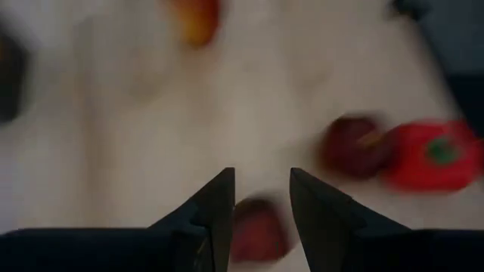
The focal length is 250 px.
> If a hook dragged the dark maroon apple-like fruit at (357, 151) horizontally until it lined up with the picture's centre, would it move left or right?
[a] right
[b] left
[b]
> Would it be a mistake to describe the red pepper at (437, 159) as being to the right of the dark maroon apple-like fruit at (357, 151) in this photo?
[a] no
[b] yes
[a]
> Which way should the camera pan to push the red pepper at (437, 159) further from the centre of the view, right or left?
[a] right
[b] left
[b]
